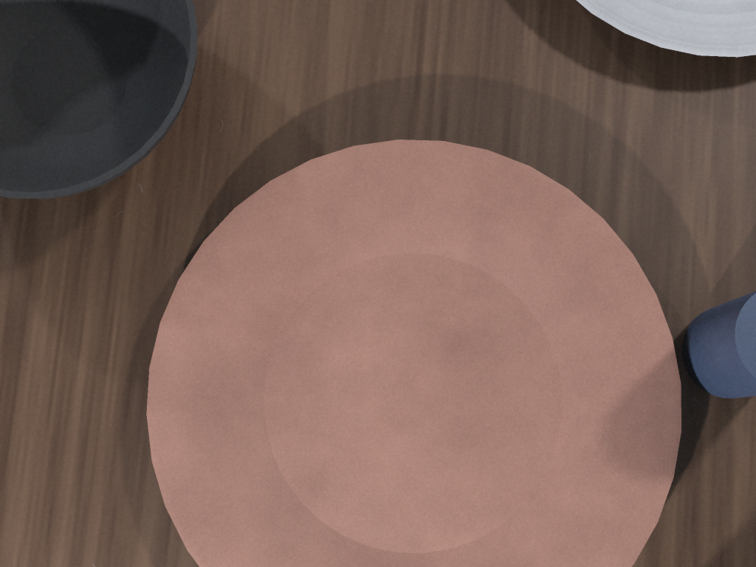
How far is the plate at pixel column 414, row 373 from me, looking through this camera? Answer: 502 millimeters
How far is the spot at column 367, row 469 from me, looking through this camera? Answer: 495 millimeters
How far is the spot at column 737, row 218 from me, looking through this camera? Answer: 516 millimeters
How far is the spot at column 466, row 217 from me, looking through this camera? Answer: 506 millimeters
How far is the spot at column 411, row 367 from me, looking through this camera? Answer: 502 millimeters
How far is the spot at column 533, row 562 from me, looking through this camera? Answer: 483 millimeters
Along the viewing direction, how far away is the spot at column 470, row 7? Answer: 532 millimeters
